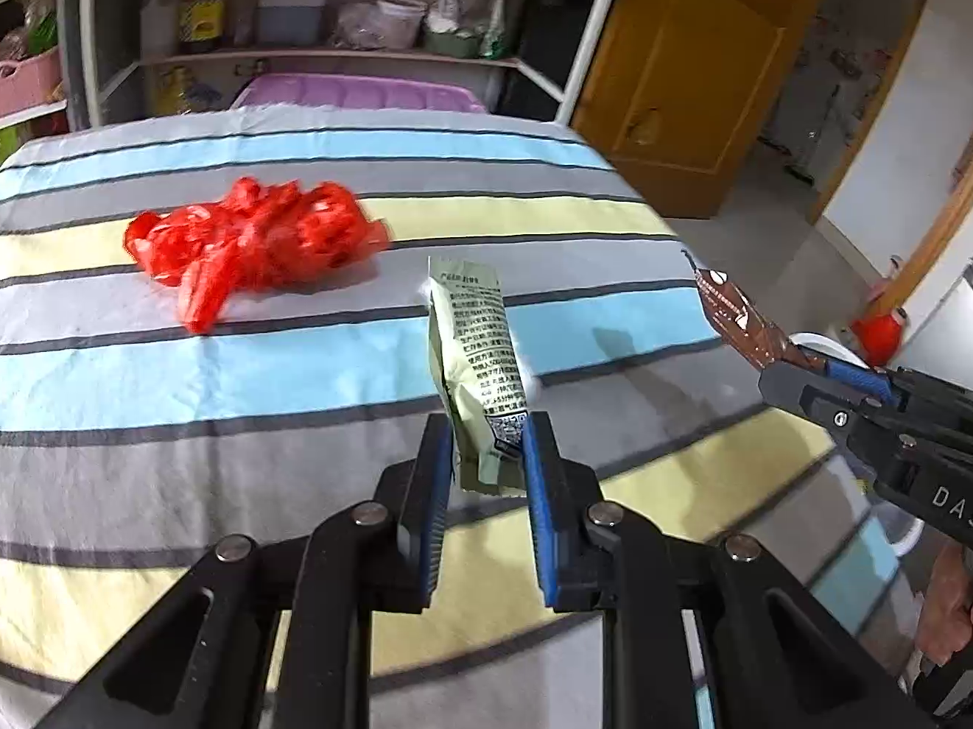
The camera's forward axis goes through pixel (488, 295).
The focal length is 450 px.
**Question:** Provide the 3D position vector of the green packet in the camera's frame, axes x right, y down, z forward, in millimetres.
**Answer:** [-3, 14, 135]

